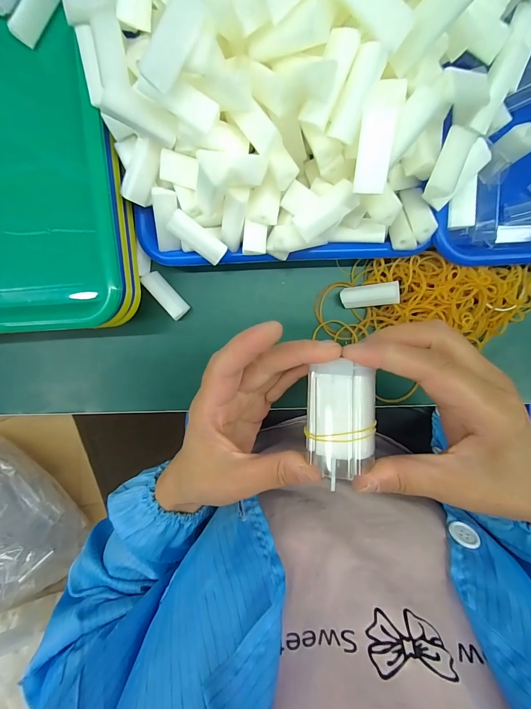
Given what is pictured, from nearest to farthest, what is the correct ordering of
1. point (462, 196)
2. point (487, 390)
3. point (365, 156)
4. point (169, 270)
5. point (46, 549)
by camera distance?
point (487, 390) < point (365, 156) < point (462, 196) < point (169, 270) < point (46, 549)

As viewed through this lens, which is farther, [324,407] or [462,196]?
[462,196]

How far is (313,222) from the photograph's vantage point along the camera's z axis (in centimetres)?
22.1

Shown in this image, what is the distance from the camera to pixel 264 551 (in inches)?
8.51

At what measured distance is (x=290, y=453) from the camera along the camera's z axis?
7.41 inches

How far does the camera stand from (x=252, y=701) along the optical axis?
15.6 cm

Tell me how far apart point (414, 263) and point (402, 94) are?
11.6 centimetres

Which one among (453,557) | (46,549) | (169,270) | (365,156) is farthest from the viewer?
(46,549)

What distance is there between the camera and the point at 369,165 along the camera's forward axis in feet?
0.647

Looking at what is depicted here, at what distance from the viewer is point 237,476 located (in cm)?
19.4

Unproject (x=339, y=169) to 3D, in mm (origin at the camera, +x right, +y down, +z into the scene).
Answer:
(52, -128, 221)

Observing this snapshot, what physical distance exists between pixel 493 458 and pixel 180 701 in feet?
0.649

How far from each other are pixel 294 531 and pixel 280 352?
0.471 ft

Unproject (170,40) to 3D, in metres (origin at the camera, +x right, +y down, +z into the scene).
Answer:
(-0.049, -0.161, 0.164)

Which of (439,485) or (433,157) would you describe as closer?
(439,485)

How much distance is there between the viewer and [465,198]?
9.43 inches

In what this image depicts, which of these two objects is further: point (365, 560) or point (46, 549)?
point (46, 549)

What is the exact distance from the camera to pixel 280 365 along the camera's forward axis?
0.605ft

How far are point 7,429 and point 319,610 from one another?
0.593 m

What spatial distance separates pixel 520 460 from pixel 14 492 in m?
0.589

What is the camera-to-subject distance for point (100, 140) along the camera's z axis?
8.91 inches

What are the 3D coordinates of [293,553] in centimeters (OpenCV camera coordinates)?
(2.0, 14.0, 22.4)

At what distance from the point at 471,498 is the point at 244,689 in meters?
0.151
